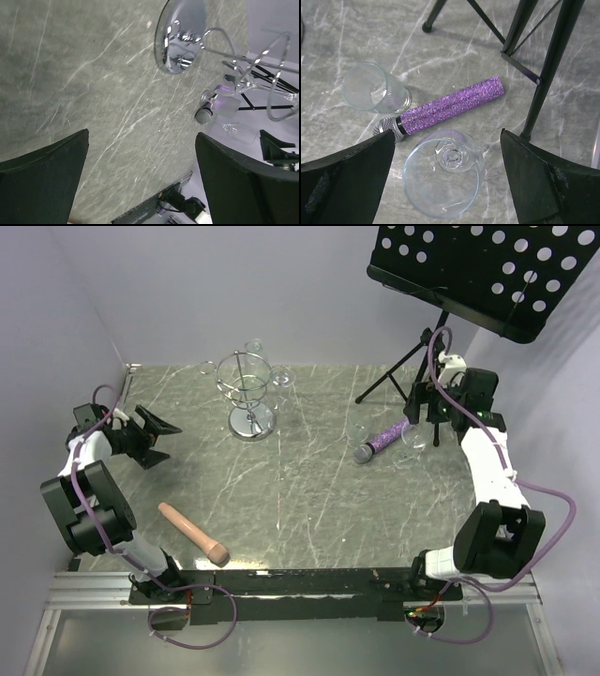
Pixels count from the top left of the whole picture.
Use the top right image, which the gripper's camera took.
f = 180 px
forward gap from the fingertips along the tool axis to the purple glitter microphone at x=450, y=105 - 126 millimetres.
